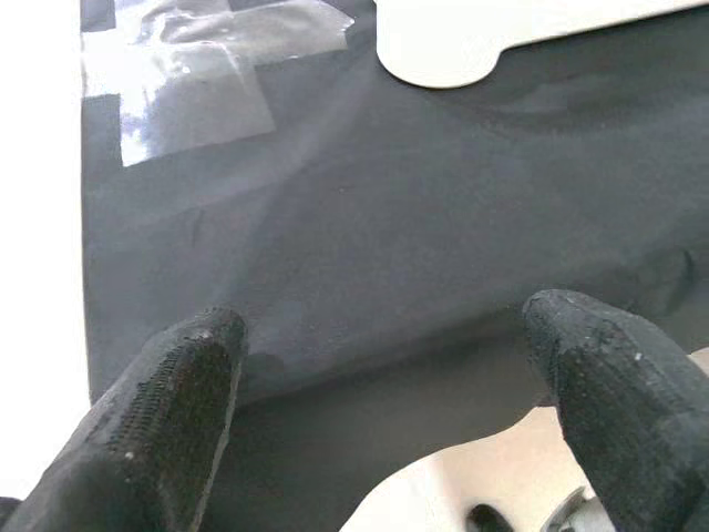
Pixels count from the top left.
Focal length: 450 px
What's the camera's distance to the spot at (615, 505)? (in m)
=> 0.070 metres from the camera.
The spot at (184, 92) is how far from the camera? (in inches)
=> Depth: 7.4 inches.
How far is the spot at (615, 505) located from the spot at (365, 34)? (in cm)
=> About 20.5 centimetres, straight-line.
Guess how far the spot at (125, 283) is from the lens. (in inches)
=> 5.3 inches from the camera.
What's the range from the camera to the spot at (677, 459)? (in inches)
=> The camera is 2.3 inches from the spot at (677, 459).
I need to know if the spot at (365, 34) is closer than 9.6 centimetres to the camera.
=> no
